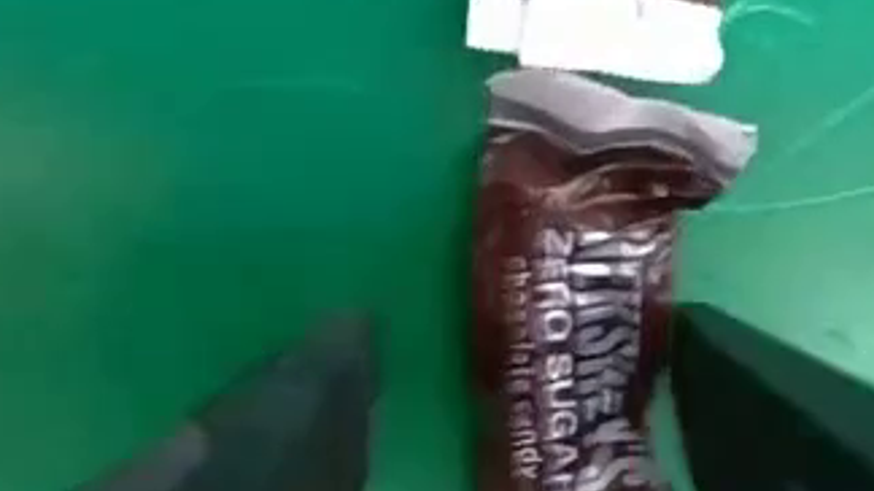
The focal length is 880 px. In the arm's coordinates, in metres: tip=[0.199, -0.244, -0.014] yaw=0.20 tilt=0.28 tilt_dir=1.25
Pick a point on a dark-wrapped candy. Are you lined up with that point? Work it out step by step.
Dark-wrapped candy: pixel (584, 352)
Spot straight below the gripper: (535, 338)
Error right in the image ≈ 0.001 m
Error up in the image ≈ 0.003 m
Image right, in the arm's axes = (cos(yaw), sin(yaw)) = (cos(0.20), sin(0.20)) = (0.980, 0.199)
Image up, in the arm's axes = (-sin(yaw), cos(yaw)) = (-0.199, 0.980)
Move = error right × image right + error up × image up = 0.001 × (0.980, 0.199) + 0.003 × (-0.199, 0.980) = (0.000, 0.003) m
Goal = tip + move = (0.199, -0.244) + (0.000, 0.003) = (0.199, -0.241) m
Distance to move = √(0.000² + 0.003²) = 0.003 m
Lined up (within 0.02 m)? 0.003 < 0.02, so yes
